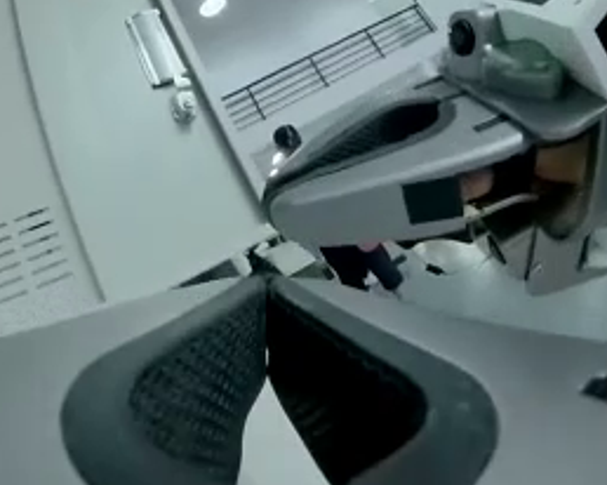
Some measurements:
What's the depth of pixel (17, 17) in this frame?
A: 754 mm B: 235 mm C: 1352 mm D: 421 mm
B
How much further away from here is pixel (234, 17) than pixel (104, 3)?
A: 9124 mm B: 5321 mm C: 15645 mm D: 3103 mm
B
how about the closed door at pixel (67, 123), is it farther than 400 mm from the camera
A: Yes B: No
B
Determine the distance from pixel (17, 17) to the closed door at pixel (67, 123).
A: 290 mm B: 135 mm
B
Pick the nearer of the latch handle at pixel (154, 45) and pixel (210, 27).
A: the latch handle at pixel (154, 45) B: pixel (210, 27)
A
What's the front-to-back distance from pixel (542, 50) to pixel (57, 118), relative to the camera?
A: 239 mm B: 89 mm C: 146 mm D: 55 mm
C
